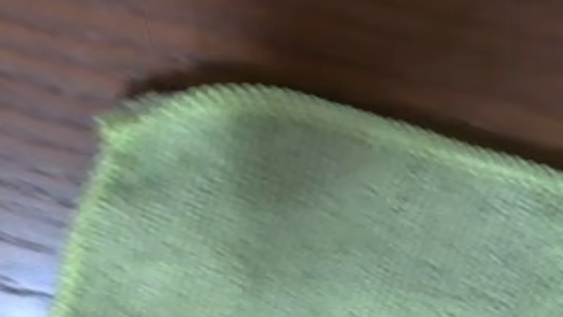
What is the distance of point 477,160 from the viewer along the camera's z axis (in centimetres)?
13.7

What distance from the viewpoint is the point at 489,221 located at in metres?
0.138

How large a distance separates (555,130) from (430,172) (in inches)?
1.02

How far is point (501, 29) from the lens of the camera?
0.133m

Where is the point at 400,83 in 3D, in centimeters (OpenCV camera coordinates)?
(2.3, -1.4, 13.4)

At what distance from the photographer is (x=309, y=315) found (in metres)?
0.138

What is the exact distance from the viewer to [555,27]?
0.134 meters

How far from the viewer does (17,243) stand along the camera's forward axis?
0.444 ft

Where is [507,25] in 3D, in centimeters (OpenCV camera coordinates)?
(4.3, -2.5, 13.3)

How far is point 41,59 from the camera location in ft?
0.424

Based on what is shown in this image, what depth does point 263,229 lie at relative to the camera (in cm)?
13.4

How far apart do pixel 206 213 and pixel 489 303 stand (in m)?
0.062

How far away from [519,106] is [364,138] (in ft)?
0.102

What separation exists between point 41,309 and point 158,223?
0.035 metres

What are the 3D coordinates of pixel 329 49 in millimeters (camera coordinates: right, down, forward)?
(9, -21, 132)

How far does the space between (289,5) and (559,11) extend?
51 millimetres

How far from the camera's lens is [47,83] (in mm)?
130
